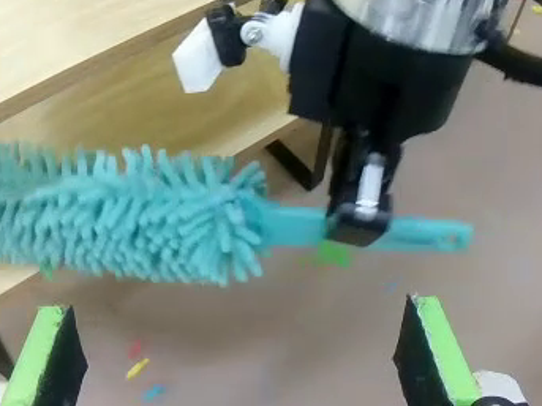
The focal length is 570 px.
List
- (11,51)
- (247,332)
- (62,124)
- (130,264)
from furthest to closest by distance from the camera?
(247,332) → (62,124) → (130,264) → (11,51)

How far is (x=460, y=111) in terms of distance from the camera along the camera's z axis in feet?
2.539

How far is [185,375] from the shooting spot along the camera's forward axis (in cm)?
55.9

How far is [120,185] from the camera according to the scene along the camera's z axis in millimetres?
389

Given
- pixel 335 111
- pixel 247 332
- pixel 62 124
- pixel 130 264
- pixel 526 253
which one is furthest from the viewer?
pixel 526 253

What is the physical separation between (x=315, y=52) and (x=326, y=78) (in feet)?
0.046

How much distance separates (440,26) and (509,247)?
495mm

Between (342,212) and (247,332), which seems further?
(247,332)

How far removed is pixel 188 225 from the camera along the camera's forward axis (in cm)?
37.9

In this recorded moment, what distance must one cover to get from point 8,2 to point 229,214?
212mm

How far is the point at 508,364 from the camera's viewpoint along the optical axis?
58.3 cm

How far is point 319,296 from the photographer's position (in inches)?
24.25

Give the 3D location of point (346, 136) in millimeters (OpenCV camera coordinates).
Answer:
(41, -35, 306)

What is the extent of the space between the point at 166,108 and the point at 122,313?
223 millimetres

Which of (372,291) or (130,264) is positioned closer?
(130,264)

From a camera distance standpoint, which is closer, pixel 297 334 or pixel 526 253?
pixel 297 334

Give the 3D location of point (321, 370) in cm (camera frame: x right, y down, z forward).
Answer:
(5.3, 17.2, 57.3)

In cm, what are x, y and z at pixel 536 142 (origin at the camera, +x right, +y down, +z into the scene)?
(37.8, -8.0, 75.2)

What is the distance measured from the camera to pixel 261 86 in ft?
1.832

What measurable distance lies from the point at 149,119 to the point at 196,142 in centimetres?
5.4

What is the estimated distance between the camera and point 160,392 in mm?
547

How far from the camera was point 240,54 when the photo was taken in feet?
1.015

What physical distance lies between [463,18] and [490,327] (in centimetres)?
46.2
